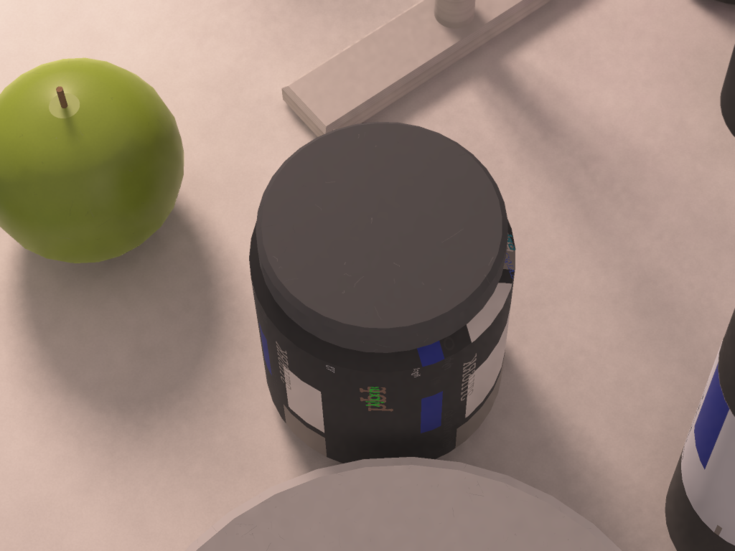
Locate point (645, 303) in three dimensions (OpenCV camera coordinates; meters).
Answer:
(0.108, 0.011, 0.645)

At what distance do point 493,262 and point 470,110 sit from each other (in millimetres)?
172

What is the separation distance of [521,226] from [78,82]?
0.601 ft

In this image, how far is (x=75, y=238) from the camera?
0.61 m

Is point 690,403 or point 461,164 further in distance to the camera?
point 690,403

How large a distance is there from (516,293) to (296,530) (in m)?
0.14

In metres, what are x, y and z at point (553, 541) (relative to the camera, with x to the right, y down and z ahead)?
(0.064, 0.091, 0.567)

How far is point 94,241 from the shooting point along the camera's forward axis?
616 mm

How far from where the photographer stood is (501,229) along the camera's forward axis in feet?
1.77

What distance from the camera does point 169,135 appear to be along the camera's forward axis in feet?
2.05

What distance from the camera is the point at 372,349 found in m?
0.53

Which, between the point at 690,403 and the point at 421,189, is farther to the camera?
the point at 690,403

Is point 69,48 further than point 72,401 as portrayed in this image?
Yes

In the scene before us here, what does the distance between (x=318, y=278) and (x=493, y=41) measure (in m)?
0.22

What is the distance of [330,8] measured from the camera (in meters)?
0.72

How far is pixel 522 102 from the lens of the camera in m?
0.69

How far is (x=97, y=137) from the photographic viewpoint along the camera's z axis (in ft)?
1.98
